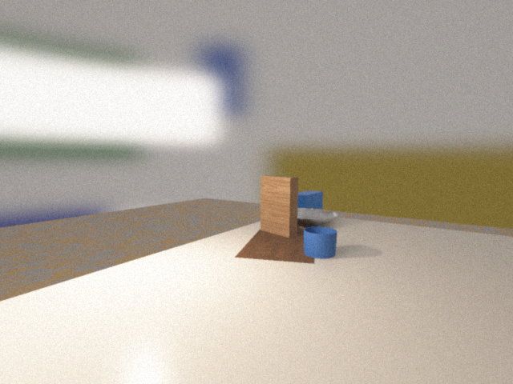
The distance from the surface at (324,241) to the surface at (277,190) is 306 mm.
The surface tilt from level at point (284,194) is 90 degrees.
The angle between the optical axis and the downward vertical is 84 degrees.
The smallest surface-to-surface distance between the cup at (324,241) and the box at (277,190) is 138 mm.
